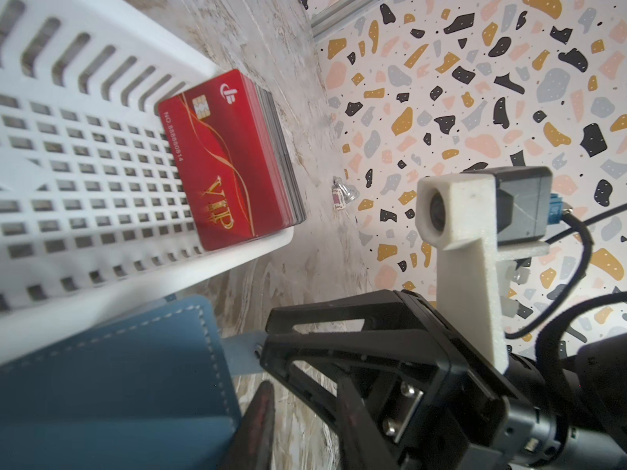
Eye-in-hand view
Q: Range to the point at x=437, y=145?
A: approximately 63.2 centimetres
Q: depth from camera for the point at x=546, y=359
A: approximately 14.0 centimetres
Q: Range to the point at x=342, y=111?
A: approximately 69.4 centimetres
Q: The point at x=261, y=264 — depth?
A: approximately 22.4 centimetres
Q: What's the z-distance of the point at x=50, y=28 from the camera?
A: approximately 9.8 centimetres
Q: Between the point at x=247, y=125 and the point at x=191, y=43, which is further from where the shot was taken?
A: the point at x=191, y=43
